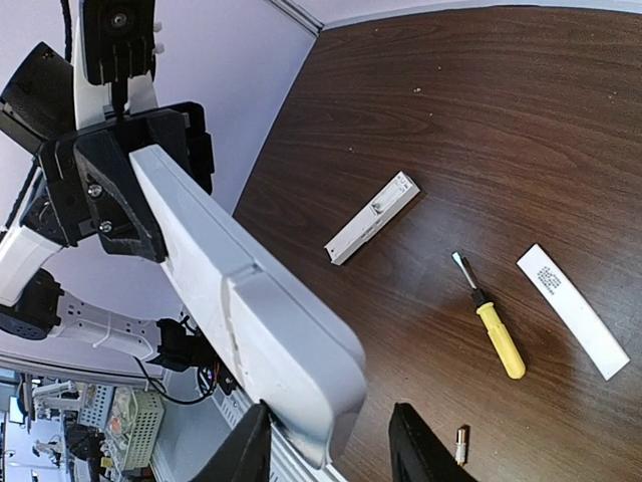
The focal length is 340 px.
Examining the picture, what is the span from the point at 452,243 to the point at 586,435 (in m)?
0.25

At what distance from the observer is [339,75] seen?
1.990 feet

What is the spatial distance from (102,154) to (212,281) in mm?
98

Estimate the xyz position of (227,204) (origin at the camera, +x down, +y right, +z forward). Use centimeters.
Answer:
(-7.8, -22.5, 75.3)

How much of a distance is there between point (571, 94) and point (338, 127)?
37.4 cm

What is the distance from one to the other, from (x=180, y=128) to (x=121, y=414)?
0.90 metres

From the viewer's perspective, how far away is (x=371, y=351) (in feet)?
1.33

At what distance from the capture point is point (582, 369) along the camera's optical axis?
0.24m

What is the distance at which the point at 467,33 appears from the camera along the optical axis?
1.376 feet

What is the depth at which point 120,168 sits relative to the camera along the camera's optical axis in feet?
0.42

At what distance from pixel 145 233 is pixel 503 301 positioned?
0.32 m

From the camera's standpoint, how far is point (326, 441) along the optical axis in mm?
68

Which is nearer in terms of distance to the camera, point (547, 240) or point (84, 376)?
point (547, 240)

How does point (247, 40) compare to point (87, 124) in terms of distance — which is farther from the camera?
point (247, 40)

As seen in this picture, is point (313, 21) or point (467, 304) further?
point (313, 21)

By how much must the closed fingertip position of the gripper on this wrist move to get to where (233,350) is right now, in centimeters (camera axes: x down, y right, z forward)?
(-2.2, -2.9, 0.2)

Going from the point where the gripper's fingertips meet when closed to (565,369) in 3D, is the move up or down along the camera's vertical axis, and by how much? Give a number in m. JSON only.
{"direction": "down", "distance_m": 0.067}

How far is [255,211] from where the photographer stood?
67.5cm

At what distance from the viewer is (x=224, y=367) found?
58.9cm

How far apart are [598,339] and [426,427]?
274 millimetres

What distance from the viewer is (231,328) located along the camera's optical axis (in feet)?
0.29

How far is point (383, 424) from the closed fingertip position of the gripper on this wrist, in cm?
32.5

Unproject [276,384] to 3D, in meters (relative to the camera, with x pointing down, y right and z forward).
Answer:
(0.034, -0.012, 0.075)

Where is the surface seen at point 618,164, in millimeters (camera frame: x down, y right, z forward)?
(-75, 296, 250)

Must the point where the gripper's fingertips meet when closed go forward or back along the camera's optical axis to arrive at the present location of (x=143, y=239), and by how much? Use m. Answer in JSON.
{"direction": "forward", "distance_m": 0.028}

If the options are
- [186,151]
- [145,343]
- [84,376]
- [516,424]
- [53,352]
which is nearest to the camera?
[186,151]

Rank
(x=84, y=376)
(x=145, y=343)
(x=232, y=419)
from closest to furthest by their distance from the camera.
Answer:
(x=145, y=343) → (x=232, y=419) → (x=84, y=376)
